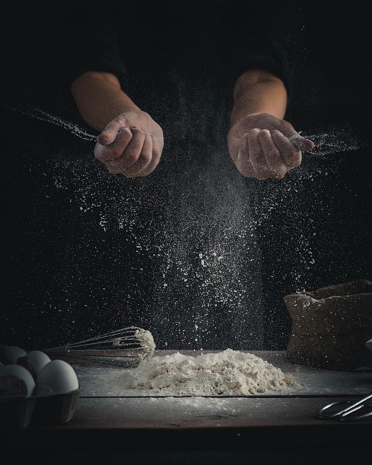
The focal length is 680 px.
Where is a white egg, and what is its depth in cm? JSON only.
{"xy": [58, 377], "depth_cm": 70.1}
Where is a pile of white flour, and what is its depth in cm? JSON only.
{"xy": [210, 375], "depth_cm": 80.7}
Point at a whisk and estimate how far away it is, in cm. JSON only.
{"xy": [110, 347], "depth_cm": 105.4}
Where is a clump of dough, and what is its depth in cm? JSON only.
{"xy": [145, 344], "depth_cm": 94.4}
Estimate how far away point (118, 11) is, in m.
0.995
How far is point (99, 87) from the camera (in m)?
0.997
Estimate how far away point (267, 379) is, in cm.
82.6
